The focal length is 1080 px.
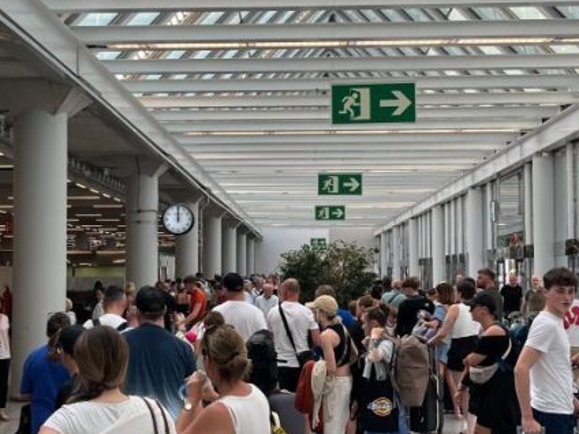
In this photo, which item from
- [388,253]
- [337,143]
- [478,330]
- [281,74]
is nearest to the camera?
[478,330]

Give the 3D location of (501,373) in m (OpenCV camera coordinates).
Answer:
(1.55, 1.14, 7.93)

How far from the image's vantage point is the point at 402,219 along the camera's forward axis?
58890 millimetres

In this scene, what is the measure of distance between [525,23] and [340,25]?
2.73 meters

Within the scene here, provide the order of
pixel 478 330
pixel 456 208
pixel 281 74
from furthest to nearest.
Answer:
1. pixel 456 208
2. pixel 281 74
3. pixel 478 330

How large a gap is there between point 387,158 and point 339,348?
23990 millimetres

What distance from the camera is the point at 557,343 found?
705cm

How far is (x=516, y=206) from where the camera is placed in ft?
102

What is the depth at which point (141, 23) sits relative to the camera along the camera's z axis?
16.2 m

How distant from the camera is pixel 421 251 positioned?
52.9 metres

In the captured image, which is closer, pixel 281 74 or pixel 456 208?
pixel 281 74

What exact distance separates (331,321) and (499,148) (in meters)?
22.1

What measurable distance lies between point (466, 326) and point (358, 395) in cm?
387

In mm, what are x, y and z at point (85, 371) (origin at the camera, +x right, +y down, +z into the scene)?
(-663, 503, 3457)

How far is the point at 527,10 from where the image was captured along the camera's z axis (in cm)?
1974

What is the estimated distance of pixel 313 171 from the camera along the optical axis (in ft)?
121

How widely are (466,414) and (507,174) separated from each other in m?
19.1

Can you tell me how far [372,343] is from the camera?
325 inches

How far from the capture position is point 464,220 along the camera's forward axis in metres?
38.8

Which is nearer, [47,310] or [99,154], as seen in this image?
[47,310]

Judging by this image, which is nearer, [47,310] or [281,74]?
[47,310]

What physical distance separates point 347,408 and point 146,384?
2.57 meters

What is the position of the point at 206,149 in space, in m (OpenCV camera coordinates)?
(-2.30, -1.87, 29.83)
